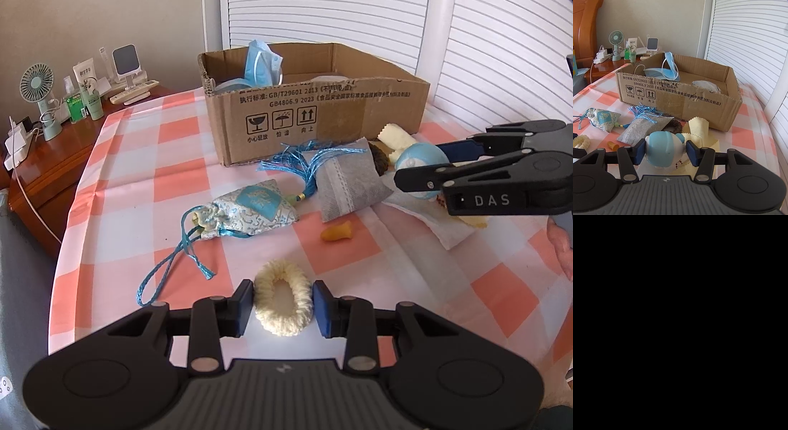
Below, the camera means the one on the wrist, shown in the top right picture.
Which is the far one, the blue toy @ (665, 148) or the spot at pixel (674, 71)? The spot at pixel (674, 71).
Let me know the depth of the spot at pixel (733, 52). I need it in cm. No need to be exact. Somewhere near 57 centimeters.
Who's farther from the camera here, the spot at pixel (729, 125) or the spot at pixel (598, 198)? The spot at pixel (729, 125), I'd say.
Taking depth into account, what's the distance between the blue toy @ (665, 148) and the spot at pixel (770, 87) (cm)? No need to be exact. Around 42 centimeters.
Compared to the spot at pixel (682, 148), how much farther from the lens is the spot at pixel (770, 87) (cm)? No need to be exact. 22 centimeters.
